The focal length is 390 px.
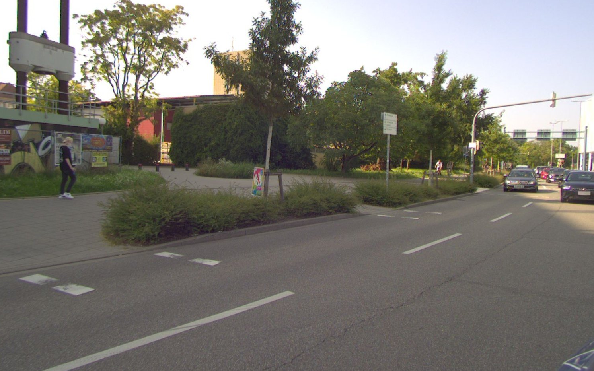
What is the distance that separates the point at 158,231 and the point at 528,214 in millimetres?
11643

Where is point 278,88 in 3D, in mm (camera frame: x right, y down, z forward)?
(-481, -2416, 10106)

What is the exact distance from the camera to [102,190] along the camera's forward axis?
41.2ft

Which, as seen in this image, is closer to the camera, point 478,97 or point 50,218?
point 50,218

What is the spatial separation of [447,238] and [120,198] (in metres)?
6.84

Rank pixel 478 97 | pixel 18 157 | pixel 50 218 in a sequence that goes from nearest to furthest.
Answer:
pixel 50 218
pixel 18 157
pixel 478 97

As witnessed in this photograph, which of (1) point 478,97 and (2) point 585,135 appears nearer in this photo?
(2) point 585,135

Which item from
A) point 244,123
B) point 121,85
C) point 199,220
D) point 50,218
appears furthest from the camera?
point 121,85

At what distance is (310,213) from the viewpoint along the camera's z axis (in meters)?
10.9

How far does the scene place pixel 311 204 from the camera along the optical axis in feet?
34.6

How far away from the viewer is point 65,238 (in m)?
6.71

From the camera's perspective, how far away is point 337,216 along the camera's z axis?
11.0 m

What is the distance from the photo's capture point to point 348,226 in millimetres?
9732

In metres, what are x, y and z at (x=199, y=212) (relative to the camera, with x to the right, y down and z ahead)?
(-1.92, 0.51, 7.60)

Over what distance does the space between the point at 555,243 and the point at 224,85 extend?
7507 millimetres

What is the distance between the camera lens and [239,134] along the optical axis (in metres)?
33.5

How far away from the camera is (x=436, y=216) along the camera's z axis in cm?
1198

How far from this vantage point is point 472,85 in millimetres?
79889

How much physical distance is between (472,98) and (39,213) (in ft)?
265

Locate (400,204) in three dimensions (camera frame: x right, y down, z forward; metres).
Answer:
(3.75, 0.66, 14.98)

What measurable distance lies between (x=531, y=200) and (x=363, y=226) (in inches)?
507

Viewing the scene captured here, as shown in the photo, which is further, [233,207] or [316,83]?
[316,83]

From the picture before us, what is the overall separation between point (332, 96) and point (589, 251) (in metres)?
21.9
